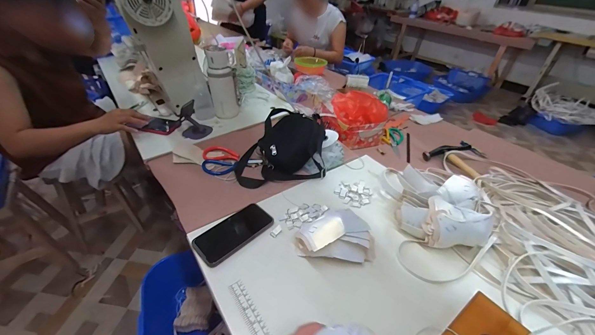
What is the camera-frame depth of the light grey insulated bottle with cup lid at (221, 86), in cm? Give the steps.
Edges: (216, 45), (227, 118)
Physical size across the line of sight ~ 24.7 cm
Apparent size = sqrt((227 - 216)**2 + (118 - 45)**2) = 74 px
Focal length ~ 260 px
Depth = focal length * physical size / apparent size = 260 * 24.7 / 74 = 86.8 cm
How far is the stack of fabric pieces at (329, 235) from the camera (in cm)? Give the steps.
Edges: (295, 233), (373, 242)
Physical size across the line of sight ~ 15.0 cm
Apparent size = sqrt((373 - 295)**2 + (242 - 233)**2) = 79 px
Depth = focal length * physical size / apparent size = 260 * 15.0 / 79 = 49.4 cm
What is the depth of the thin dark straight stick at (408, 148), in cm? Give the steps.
Edges: (408, 132), (408, 163)
Physical size across the line of sight ~ 11.8 cm
Apparent size = 163 - 132 = 31 px
Depth = focal length * physical size / apparent size = 260 * 11.8 / 31 = 99.0 cm
